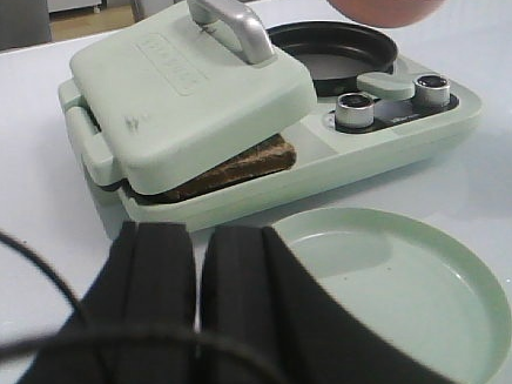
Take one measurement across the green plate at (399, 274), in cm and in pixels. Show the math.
True size ≈ 16.5 cm
Opposite edges: (315, 210), (506, 353)
Size in pixels = √((506 - 315)² + (353 - 210)²) = 239 px
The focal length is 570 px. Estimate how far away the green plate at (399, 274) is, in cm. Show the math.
Distance from the camera = focal length · true size / size in pixels = 570 · 16.5 / 239 = 39.4 cm
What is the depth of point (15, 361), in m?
0.395
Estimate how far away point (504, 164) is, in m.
0.550
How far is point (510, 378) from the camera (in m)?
0.357
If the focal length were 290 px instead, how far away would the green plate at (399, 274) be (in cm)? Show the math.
Distance from the camera = focal length · true size / size in pixels = 290 · 16.5 / 239 = 20.0 cm
